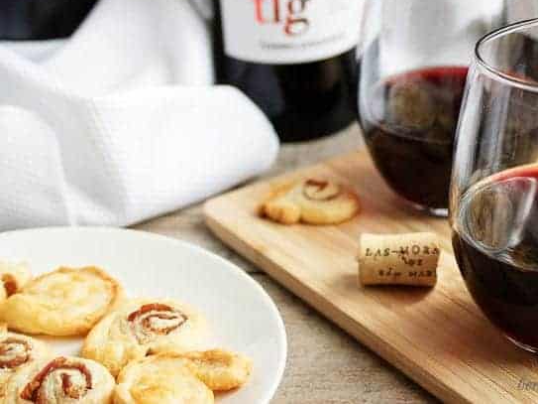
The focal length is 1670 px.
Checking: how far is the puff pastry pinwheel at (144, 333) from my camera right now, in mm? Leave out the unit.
777
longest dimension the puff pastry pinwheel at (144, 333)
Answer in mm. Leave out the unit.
58
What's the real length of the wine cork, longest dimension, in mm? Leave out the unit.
40
